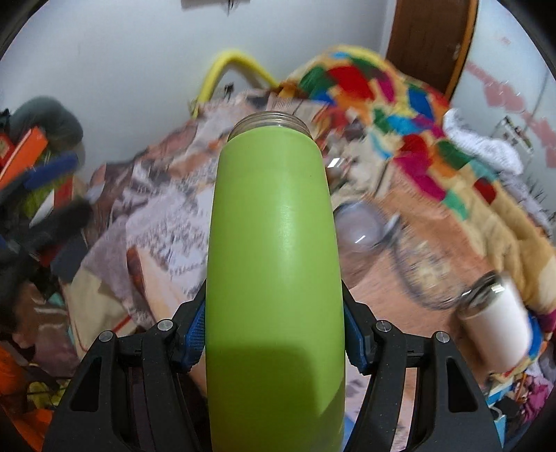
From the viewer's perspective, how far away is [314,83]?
560 millimetres

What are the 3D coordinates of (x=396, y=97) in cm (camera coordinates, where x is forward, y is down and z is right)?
(58.6, -49.1, 46.5)

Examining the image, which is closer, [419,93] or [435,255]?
[435,255]

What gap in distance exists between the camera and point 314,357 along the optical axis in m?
0.07

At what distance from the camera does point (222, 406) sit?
0.200 ft

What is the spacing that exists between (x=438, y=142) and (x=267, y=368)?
76.1cm

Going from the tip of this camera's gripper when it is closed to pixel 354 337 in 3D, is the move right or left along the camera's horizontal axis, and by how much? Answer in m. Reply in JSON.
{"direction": "right", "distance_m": 0.031}

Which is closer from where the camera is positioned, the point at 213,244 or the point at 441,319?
the point at 213,244

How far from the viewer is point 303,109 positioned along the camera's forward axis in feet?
1.80

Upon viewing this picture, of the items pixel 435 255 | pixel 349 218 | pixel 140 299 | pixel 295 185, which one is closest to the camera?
pixel 295 185

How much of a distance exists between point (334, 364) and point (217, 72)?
4.378 feet

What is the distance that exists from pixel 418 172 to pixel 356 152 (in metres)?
0.18

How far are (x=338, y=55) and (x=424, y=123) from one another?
1.304 feet

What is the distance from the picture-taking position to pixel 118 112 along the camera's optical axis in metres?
0.78

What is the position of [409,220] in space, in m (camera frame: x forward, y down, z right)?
(0.357, -0.018, 0.269)

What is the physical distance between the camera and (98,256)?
33.5 centimetres

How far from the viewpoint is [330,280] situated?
3.23 inches

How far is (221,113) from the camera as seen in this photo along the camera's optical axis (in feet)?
1.66

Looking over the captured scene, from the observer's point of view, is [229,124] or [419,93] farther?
[419,93]

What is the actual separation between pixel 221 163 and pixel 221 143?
1.411 feet

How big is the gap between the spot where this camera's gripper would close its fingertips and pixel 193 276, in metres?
0.15

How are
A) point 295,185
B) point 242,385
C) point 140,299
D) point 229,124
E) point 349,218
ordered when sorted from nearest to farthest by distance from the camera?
point 242,385, point 295,185, point 349,218, point 140,299, point 229,124

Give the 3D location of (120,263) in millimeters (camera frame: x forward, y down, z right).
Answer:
(351, 68, -305)

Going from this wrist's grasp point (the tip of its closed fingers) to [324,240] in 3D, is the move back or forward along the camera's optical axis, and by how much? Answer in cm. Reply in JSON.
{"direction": "back", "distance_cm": 4.1}

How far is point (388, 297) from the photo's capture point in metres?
0.22

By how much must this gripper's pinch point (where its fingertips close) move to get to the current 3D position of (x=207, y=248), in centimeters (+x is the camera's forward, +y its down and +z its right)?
(13.6, -1.3, -8.3)
